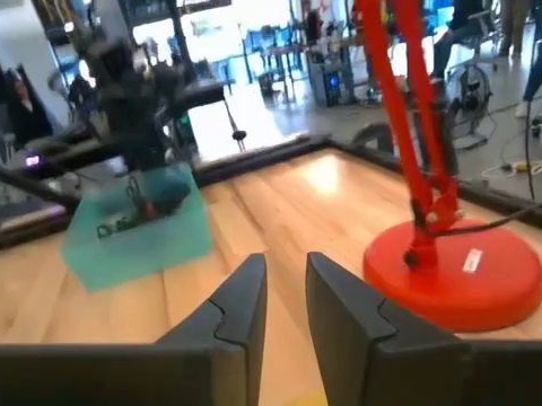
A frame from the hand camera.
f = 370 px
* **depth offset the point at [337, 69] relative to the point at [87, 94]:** 14.9 feet
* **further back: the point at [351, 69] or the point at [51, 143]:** The point at [351, 69]
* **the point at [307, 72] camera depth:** 16.7 feet
